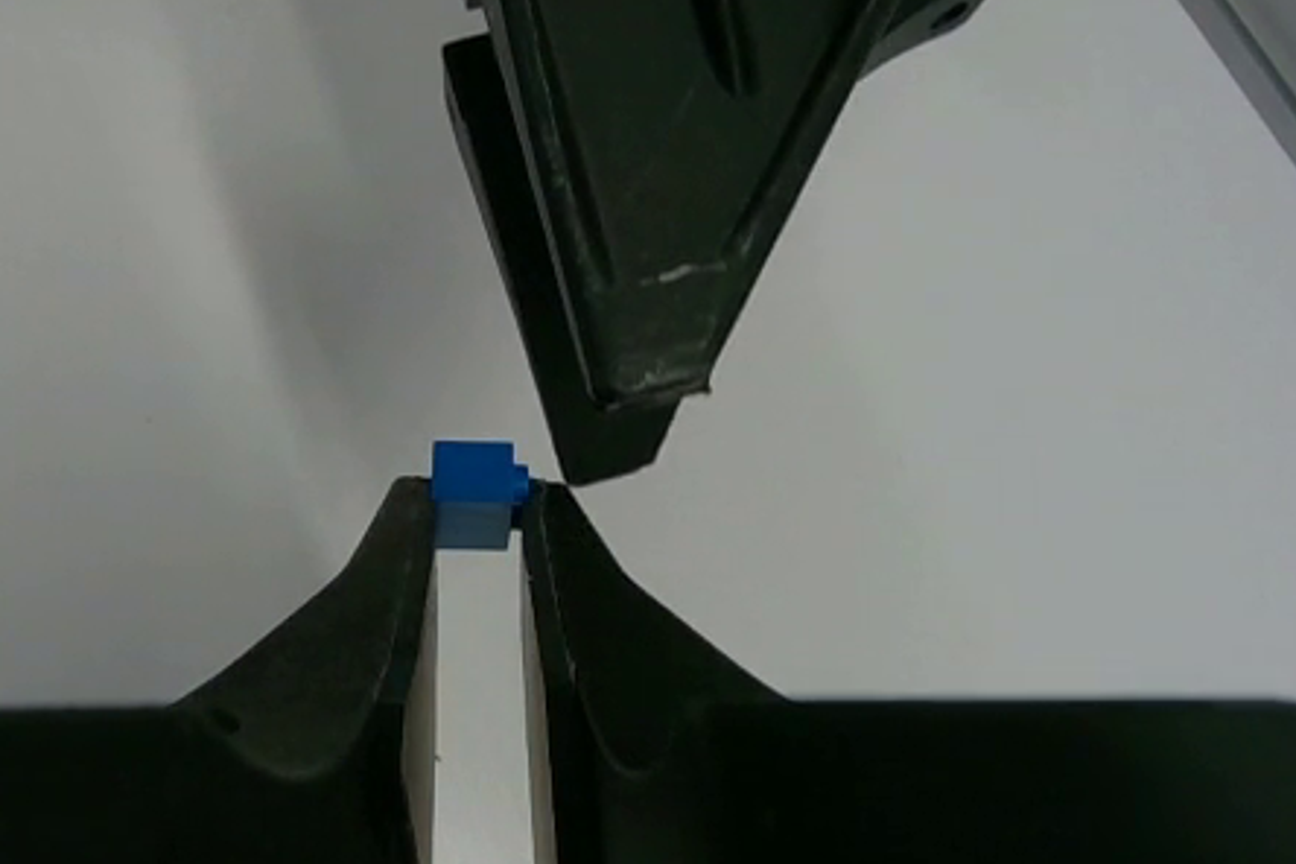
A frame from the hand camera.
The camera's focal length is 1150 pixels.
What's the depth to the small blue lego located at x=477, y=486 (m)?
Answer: roughly 0.134 m
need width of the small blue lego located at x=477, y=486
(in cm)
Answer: roughly 1.1 cm
